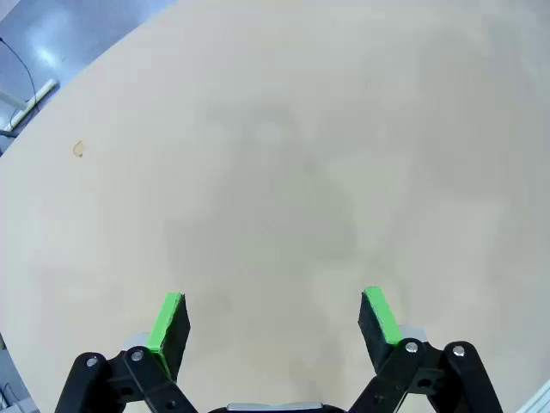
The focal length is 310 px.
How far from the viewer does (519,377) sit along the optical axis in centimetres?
21.1

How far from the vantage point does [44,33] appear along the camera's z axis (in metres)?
1.488

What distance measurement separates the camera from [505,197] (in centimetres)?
23.6

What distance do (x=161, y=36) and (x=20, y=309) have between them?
36.9cm

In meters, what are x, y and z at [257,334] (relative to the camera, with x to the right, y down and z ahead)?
(-0.013, 0.102, 0.249)

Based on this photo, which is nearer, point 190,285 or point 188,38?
point 190,285

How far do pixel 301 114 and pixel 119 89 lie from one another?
0.657ft

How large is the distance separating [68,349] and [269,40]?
0.392 m

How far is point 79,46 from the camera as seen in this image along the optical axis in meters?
1.406

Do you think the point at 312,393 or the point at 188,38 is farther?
the point at 188,38

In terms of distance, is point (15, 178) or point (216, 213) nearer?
point (216, 213)

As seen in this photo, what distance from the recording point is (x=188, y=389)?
249 mm

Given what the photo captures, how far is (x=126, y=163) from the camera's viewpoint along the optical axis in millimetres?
281

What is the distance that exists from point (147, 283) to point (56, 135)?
213 mm

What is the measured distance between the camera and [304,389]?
238 millimetres

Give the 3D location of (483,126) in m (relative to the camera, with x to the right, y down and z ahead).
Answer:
(0.202, -0.082, 0.245)

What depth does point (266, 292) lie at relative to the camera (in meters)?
0.252

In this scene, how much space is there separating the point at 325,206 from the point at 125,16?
1.813m

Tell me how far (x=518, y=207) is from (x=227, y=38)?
0.335 meters

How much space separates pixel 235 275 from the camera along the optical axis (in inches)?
10.10

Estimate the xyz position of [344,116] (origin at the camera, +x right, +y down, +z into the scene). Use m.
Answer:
(0.062, -0.084, 0.261)
